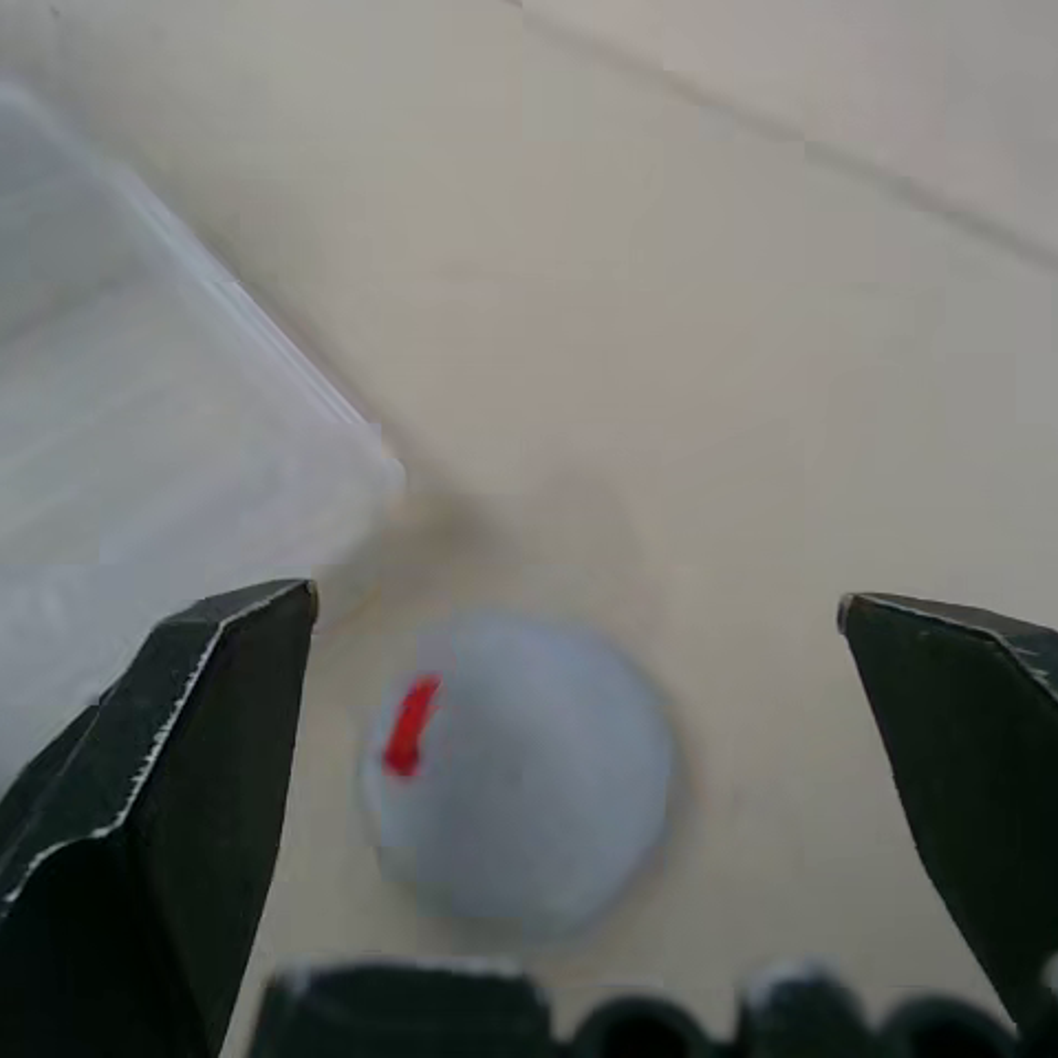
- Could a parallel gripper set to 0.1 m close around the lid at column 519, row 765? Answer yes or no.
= yes
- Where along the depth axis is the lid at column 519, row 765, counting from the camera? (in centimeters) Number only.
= 14.2
